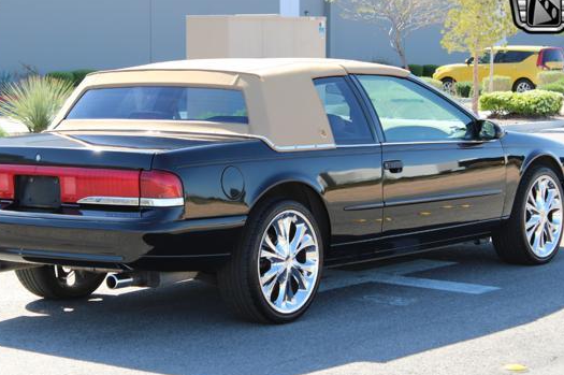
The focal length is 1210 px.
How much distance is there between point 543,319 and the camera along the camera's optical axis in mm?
7452

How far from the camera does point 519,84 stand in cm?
3827

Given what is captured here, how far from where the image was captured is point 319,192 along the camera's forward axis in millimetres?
7409

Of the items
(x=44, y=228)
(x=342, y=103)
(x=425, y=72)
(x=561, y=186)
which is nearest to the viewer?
(x=44, y=228)

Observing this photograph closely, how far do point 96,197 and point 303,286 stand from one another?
144 cm

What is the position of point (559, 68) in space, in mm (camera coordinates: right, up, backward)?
(8678, 3735, -38130)

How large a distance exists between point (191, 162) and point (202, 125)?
757mm

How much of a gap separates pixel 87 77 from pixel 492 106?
2216 centimetres

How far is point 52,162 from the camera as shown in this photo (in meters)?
6.82

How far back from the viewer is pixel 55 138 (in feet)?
24.2

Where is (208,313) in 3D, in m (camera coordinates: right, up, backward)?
(-0.46, -0.79, -7.59)

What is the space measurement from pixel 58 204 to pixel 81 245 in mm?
320

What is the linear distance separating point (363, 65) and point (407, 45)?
40553 mm

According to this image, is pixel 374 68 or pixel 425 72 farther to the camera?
pixel 425 72

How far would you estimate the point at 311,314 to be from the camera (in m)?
7.55

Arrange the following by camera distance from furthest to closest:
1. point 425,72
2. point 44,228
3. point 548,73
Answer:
point 425,72 > point 548,73 > point 44,228

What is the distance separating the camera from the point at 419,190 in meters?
8.14

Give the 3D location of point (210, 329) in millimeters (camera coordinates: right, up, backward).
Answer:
(-424, -835, -7152)

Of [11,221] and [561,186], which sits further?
[561,186]

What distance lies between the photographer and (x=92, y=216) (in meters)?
6.63

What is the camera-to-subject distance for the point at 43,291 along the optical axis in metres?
7.88

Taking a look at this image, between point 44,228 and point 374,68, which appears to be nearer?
point 44,228

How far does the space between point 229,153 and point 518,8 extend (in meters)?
25.6
